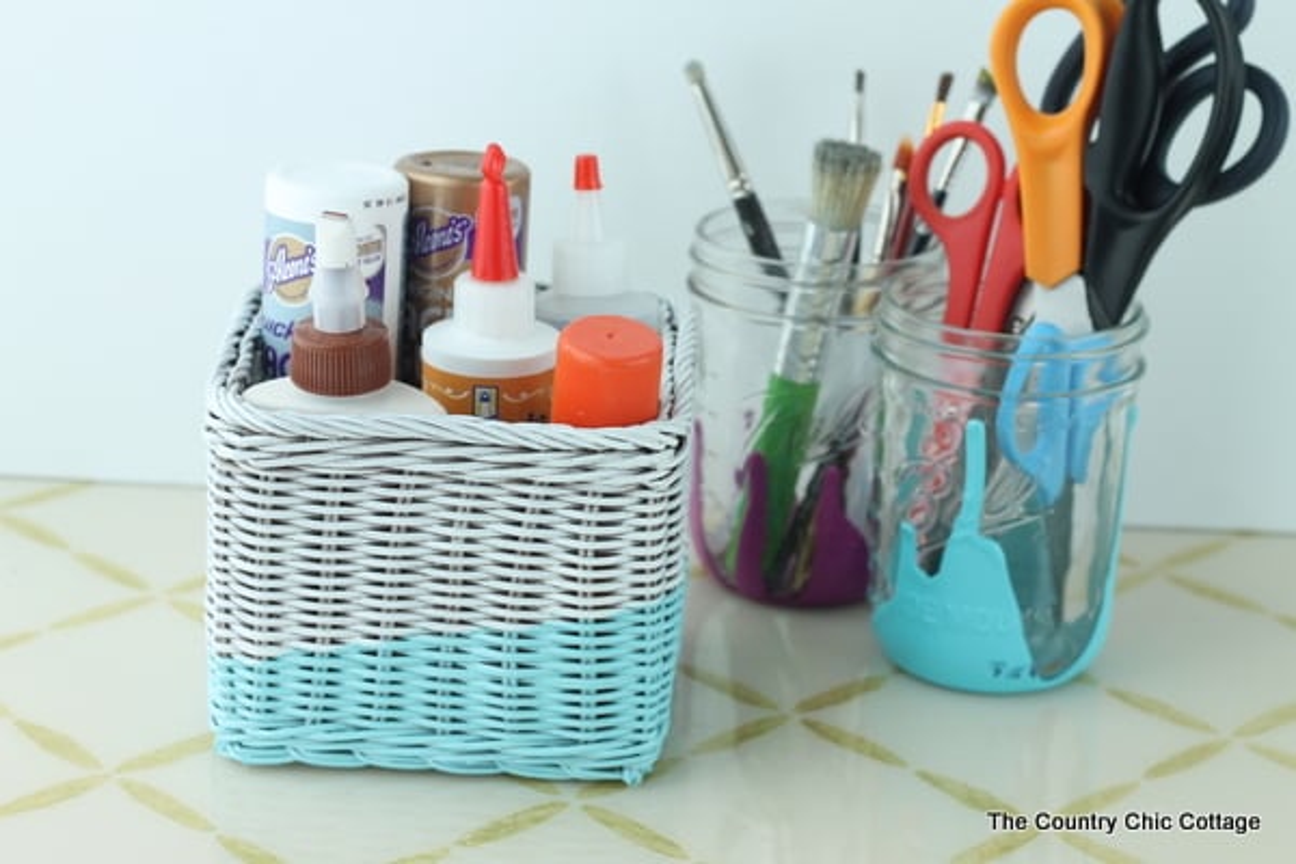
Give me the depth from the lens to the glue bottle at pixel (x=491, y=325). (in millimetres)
About 1007 mm.
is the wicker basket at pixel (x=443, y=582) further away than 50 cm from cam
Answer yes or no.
Yes.
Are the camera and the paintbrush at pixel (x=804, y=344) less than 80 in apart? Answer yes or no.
Yes.
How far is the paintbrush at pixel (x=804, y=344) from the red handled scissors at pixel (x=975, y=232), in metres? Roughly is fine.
About 0.08 m.
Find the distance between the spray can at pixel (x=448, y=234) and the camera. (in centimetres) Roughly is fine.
About 105 cm.
